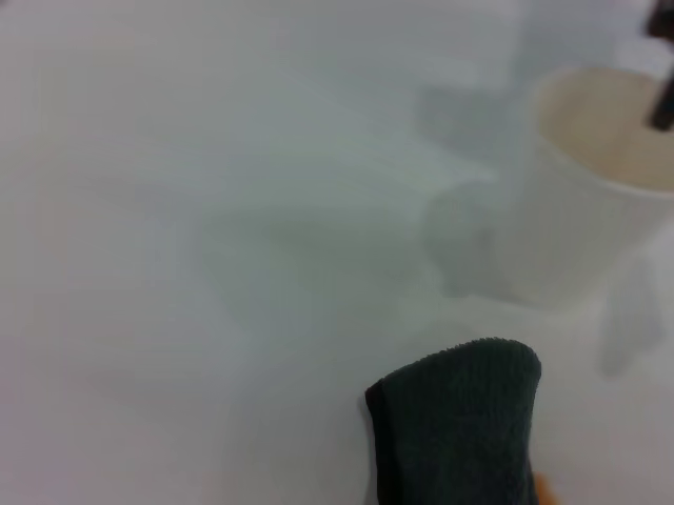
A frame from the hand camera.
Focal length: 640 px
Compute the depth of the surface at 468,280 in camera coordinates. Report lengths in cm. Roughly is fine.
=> It's roughly 29 centimeters from the lens.
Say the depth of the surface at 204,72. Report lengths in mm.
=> Approximately 360 millimeters.
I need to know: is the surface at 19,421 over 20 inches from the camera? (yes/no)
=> No
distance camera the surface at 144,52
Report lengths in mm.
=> I'd estimate 366 millimeters.
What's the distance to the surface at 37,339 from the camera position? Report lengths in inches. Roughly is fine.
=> The depth is 10 inches.
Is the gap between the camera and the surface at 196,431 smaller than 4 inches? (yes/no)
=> No
